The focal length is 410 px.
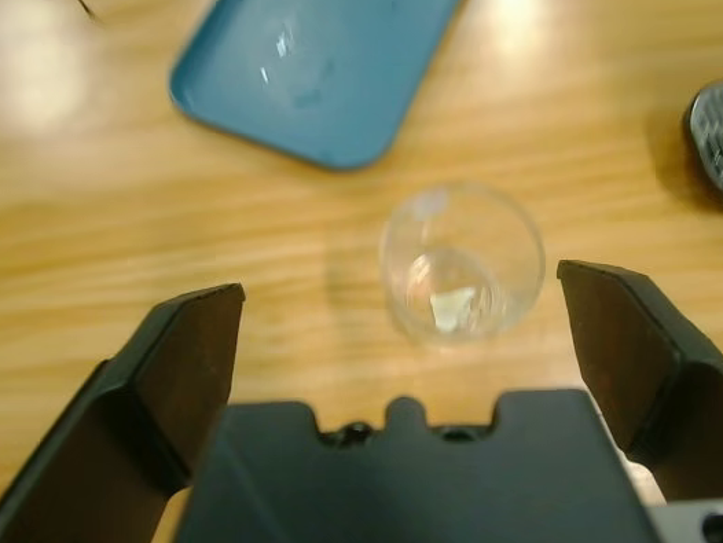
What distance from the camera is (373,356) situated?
251 millimetres

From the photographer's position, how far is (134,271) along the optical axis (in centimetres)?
29.1

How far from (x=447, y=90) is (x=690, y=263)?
19.9cm

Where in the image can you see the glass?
[461,264]

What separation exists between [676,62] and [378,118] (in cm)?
21.5

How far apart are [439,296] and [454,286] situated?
0.46 inches

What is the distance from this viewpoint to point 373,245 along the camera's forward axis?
273 mm

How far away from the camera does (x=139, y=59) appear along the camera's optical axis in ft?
1.13

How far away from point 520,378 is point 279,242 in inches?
7.01

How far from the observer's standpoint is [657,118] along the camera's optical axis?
27.1 cm

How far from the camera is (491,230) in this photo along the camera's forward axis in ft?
0.87

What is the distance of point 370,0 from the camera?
33.0 cm

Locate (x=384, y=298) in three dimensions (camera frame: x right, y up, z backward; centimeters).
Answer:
(1.5, -1.8, -26.1)

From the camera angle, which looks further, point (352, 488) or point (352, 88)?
point (352, 88)

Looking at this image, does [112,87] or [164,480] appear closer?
[164,480]

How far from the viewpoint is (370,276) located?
267 mm

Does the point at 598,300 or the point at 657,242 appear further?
the point at 657,242

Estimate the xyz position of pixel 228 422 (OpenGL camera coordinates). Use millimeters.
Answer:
(-18, -21, -57)
